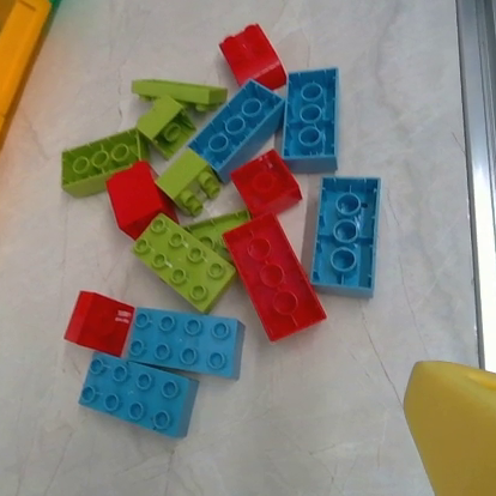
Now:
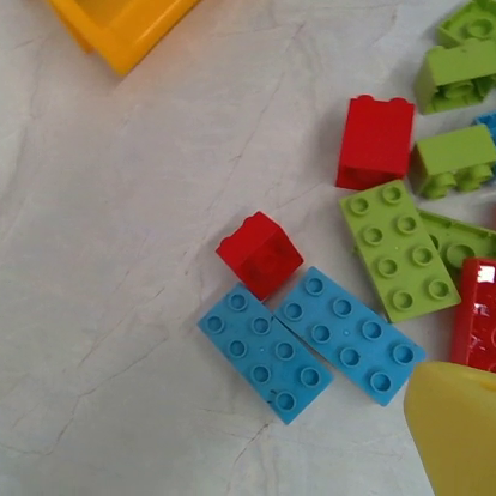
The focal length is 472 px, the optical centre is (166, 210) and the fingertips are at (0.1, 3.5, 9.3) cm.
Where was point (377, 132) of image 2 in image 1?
[133, 191]
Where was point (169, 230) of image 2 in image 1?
[38, 346]
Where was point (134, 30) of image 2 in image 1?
out of view
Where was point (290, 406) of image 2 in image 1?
[168, 421]
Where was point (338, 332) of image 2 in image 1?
[173, 343]
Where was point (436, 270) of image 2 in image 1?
[209, 258]
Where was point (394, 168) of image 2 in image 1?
[154, 207]
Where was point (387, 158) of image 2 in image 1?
[147, 204]
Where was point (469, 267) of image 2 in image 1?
[227, 243]
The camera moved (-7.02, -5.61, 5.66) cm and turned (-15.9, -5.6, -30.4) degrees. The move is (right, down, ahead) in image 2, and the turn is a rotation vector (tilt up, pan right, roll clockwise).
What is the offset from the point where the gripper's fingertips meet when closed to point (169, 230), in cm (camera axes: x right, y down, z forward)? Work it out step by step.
Same point in image 1: (38, 346)
Lens distortion: small
With the camera's turn undone = (38, 346) rotated by (15.9, 5.6, 30.4) degrees = (71, 148)
Parallax in x = 71 − 169 = -98 px
Pixels from centre = 71 − 166 = -95 px
Depth = (focal length × move right − pixels from centre × move ahead) ÷ parallax = (472 × (-7.02) − (-95) × 5.66) ÷ (-98) = (-3313.44 − (-537.7)) ÷ (-98) = -2775.74 ÷ (-98) = 28.3 cm
Right of the camera = (x − centre x) × depth ÷ focal length = (169 − 166) × 28.3 ÷ 472 = 0.2 cm
Down from the camera = (y − centre y) × depth ÷ focal length = (230 − 210) × 28.3 ÷ 472 = 1.2 cm
Offset = (right, down, depth) − fingertips = (0.2, 1.2, 28.3) − (0.1, 3.5, 9.3) = (0.1, -2.3, 19.0) cm
If I closed now, would that point be between the fingertips? no
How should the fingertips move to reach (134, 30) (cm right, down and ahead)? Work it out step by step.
Same point in image 1: out of view, so can't triangulate
Depth ≈ 28.7 cm
Right of the camera = (x − centre x) × depth ÷ focal length = (134 − 166) × 28.7 ÷ 472 = -1.9 cm
Down from the camera = (y − centre y) × depth ÷ focal length = (30 − 210) × 28.7 ÷ 472 = -10.9 cm
Offset = (right, down, depth) − fingertips = (-1.9, -10.9, 28.7) − (0.1, 3.5, 9.3) = (-2.0, -14.4, 19.4) cm
If I closed now, would that point be between the fingertips? no
